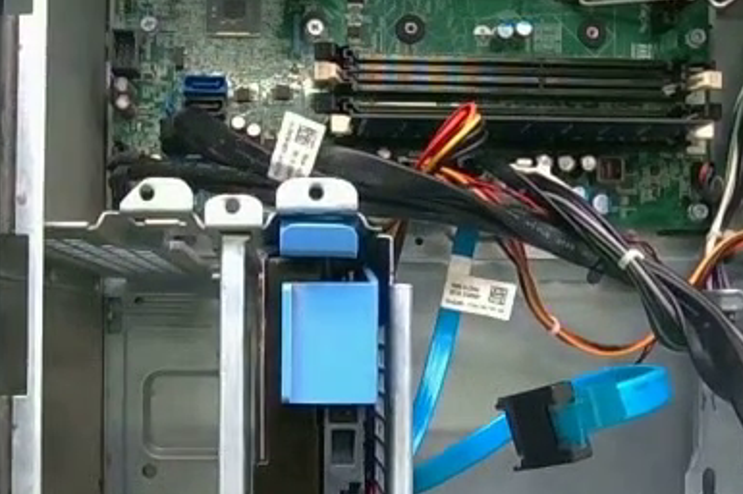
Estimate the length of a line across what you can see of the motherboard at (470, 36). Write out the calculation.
Physical span ≈ 24.1 cm
Endpoints: (110, 36), (709, 36)
Apparent span = 709 − 110 = 599 px
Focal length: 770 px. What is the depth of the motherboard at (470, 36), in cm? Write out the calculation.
Depth = focal length × physical span ÷ apparent span = 770 × 24.1 ÷ 599 = 31.0 cm
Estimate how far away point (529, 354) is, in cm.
32.5
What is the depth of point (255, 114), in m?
0.306
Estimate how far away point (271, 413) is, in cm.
16.8
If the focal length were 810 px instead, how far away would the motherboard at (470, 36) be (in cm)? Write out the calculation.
Depth = focal length × physical span ÷ apparent span = 810 × 24.1 ÷ 599 = 32.6 cm
